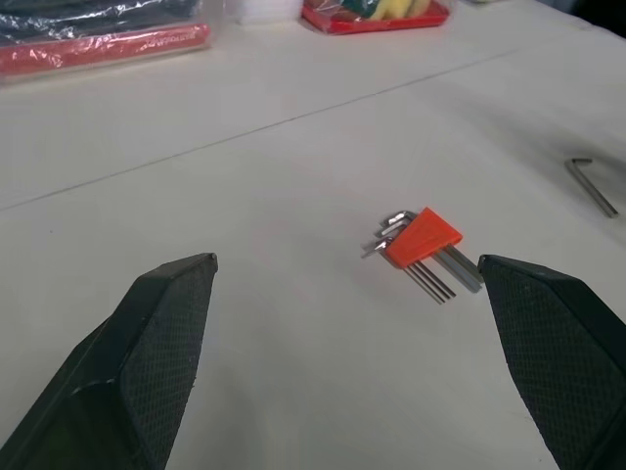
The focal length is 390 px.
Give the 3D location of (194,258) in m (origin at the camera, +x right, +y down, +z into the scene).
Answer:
(-0.028, 0.005, 0.093)

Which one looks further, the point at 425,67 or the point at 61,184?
the point at 425,67

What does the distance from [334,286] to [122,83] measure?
229 millimetres

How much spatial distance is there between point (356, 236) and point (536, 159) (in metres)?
0.195

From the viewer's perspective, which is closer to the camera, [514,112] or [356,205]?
[356,205]

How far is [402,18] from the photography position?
0.449 m

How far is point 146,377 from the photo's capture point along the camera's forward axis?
6.3cm

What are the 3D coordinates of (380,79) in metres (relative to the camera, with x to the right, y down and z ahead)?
(0.064, -0.150, 0.364)

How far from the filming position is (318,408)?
0.481 ft

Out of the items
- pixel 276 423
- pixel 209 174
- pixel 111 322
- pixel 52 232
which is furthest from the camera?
pixel 209 174

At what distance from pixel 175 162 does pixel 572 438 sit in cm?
23.2

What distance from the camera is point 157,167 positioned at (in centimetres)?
23.4

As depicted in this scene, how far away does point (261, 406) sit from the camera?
0.139 m

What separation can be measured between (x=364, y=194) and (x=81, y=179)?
167 mm

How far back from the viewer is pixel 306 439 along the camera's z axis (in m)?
0.138

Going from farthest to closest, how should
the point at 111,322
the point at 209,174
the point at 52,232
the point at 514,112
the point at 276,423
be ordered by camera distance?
1. the point at 514,112
2. the point at 209,174
3. the point at 52,232
4. the point at 276,423
5. the point at 111,322

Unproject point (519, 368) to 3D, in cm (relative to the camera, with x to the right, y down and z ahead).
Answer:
(4.5, 2.8, 8.4)

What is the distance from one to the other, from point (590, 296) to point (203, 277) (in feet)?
0.264

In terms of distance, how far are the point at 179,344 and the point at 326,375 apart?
0.093 m

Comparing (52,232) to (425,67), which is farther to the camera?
(425,67)

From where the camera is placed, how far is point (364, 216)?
0.235 metres

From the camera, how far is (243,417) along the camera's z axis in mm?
134

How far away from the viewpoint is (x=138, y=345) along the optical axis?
6.1 centimetres
